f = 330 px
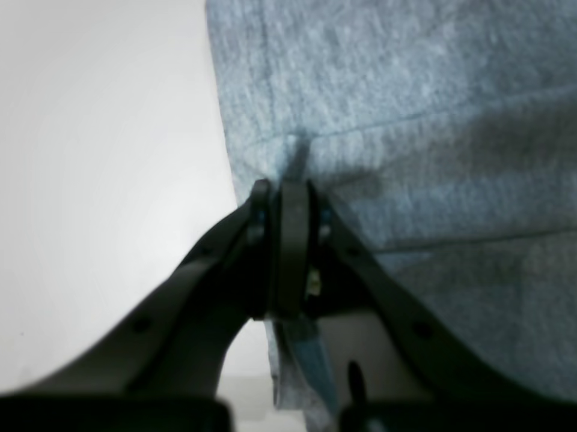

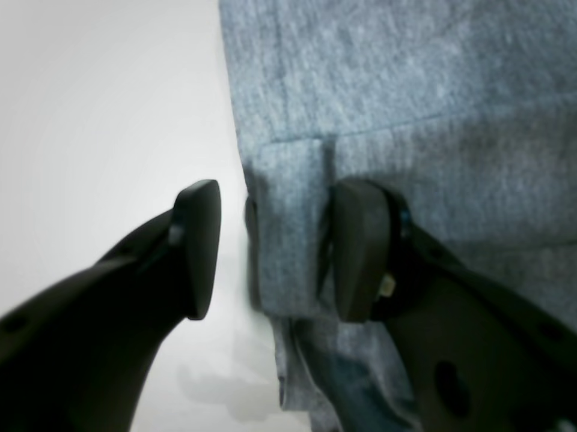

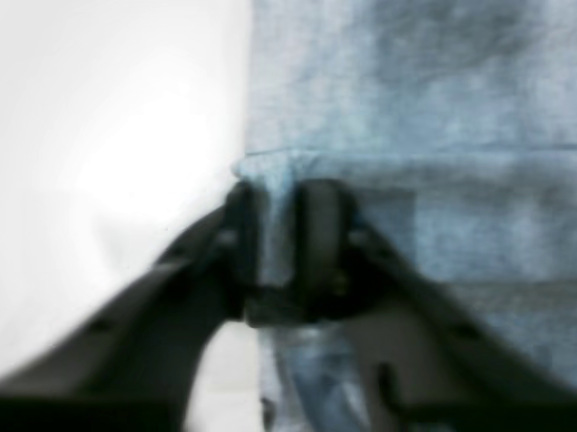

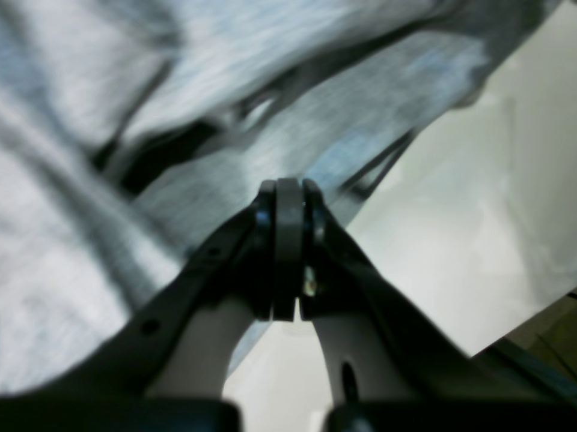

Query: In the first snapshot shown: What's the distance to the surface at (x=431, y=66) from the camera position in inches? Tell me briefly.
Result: The surface at (x=431, y=66) sits 4.9 in from the camera.
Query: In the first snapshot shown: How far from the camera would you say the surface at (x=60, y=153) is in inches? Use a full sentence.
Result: The distance between the camera and the surface at (x=60, y=153) comes out to 6.4 in.
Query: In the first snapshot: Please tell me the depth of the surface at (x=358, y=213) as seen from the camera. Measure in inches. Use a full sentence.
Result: Seen from the camera, the surface at (x=358, y=213) lies at a depth of 5.2 in.
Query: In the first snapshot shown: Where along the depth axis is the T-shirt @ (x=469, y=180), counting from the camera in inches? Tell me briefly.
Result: The depth of the T-shirt @ (x=469, y=180) is 4.9 in.
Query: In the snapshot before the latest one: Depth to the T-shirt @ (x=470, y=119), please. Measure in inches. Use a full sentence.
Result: The distance between the camera and the T-shirt @ (x=470, y=119) comes out to 4.7 in.
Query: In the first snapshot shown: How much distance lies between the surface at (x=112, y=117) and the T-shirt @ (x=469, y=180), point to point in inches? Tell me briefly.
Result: The surface at (x=112, y=117) and the T-shirt @ (x=469, y=180) are 6.3 in apart.
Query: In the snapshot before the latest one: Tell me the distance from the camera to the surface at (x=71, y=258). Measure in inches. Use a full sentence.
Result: Measured from the camera, the surface at (x=71, y=258) is 5.1 in away.
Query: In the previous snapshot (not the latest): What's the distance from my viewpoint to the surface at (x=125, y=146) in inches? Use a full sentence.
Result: In camera coordinates, the surface at (x=125, y=146) has a depth of 4.6 in.
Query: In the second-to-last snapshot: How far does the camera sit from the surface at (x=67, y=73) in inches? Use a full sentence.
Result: The distance from the camera to the surface at (x=67, y=73) is 4.3 in.
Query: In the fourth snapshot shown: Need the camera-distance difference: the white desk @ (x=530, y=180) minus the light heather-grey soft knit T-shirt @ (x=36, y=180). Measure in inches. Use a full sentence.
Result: Subtracting the depth of the light heather-grey soft knit T-shirt @ (x=36, y=180) from that of the white desk @ (x=530, y=180) gives 1.0 in.
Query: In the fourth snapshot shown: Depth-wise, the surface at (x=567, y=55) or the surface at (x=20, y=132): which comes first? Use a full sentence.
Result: Of the surface at (x=567, y=55) and the surface at (x=20, y=132), nearest the camera position is the surface at (x=20, y=132).
